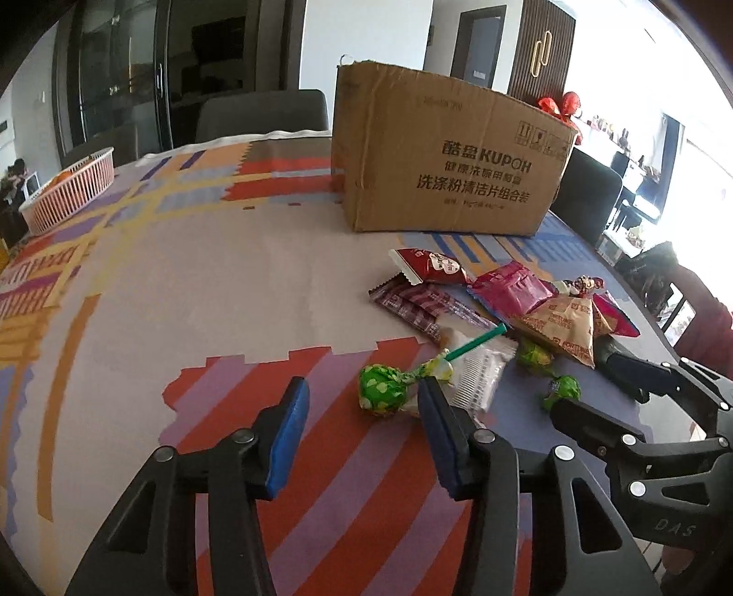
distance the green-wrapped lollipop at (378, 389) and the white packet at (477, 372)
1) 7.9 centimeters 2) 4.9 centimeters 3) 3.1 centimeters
2
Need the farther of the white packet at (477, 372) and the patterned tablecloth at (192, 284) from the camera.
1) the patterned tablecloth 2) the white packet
1
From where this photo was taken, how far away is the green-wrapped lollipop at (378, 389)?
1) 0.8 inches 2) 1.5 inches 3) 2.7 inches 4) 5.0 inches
4
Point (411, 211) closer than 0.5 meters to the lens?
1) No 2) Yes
2
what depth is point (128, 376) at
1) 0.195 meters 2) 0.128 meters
2
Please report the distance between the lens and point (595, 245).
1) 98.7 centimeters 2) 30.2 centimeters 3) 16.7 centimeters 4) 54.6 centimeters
4
